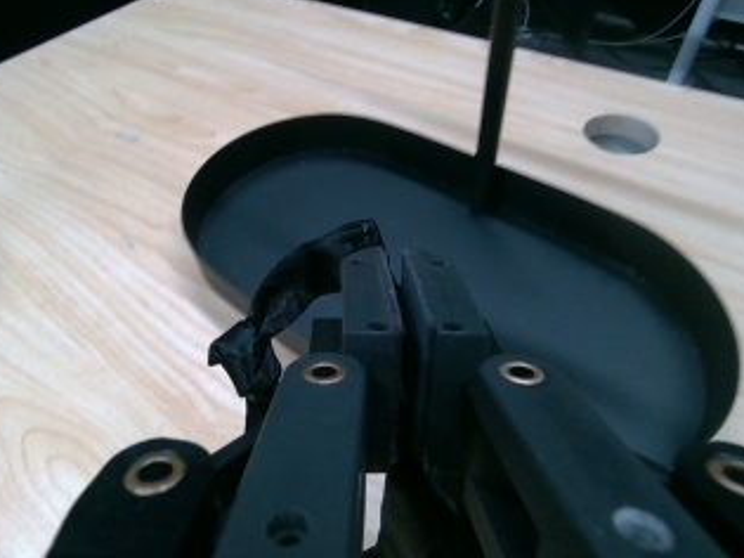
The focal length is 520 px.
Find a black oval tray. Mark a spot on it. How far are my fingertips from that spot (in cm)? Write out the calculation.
Where the fingertips would meet: pixel (391, 304), depth ≈ 11.2 cm
Black oval tray: pixel (596, 303), depth ≈ 26.1 cm
Ahead = object depth - fingertip depth = 26.1 - 11.2 = 14.9 cm
Right of the fingertips ≈ 11.6 cm
Down from the fingertips ≈ 0.9 cm
Straight-line distance = √(ahead² + right² + down²) = √(14.9² + 11.6² + 0.9²) = 18.9 cm
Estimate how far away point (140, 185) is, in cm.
36.2
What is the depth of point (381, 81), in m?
0.434
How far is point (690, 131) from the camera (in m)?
0.356
